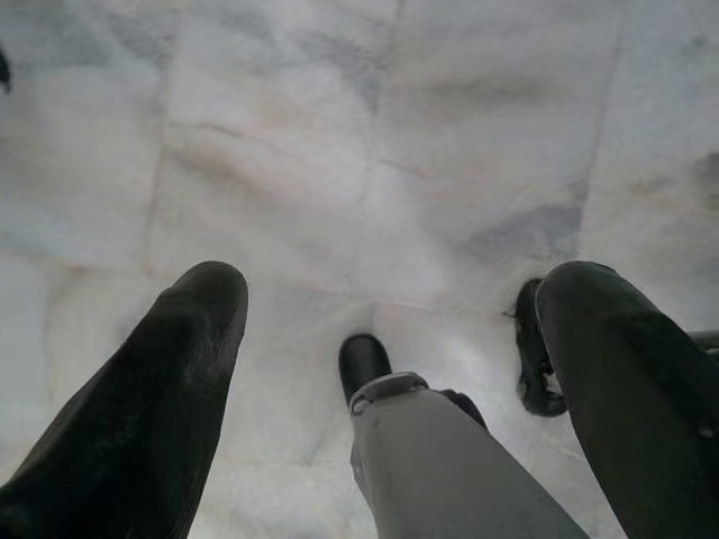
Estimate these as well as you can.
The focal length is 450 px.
### Give me the difference in range between pixel (504, 291) and pixel (566, 279), the first being farther.
A: 68 mm
B: 523 mm
C: 134 mm
D: 265 mm
B: 523 mm

### Where along the depth axis is pixel (135, 102), counting from the camera?
A: 569 mm
B: 266 mm
C: 125 mm
D: 1213 mm
A: 569 mm

### Can you tell if pixel (41, 353) is more than 400 mm away from the camera?
A: Yes
B: No
A: Yes

### How far away from the viewer does pixel (255, 398) sit?
A: 1031 mm
B: 1793 mm
C: 593 mm
D: 341 mm
C: 593 mm

### what depth is pixel (396, 359) at
A: 335 mm
B: 103 mm
C: 606 mm
D: 185 mm
C: 606 mm

